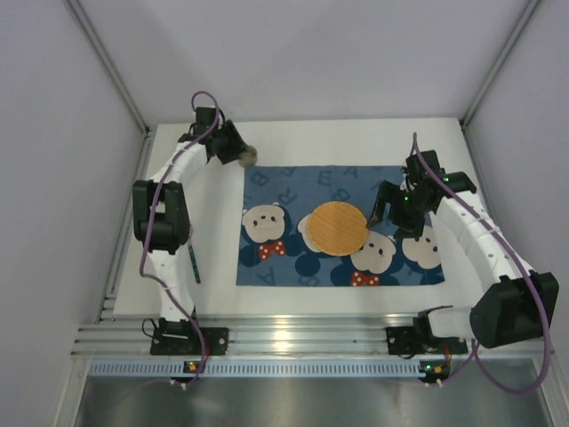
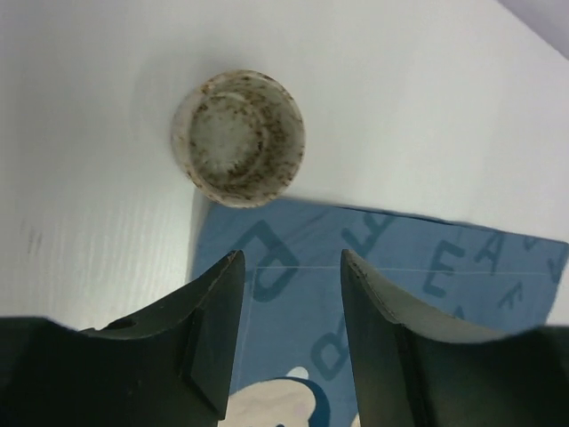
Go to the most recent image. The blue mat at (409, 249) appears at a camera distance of 0.330 metres.
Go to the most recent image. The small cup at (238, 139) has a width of 0.074 metres.
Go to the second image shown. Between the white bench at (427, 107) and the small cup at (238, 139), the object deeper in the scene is the white bench.
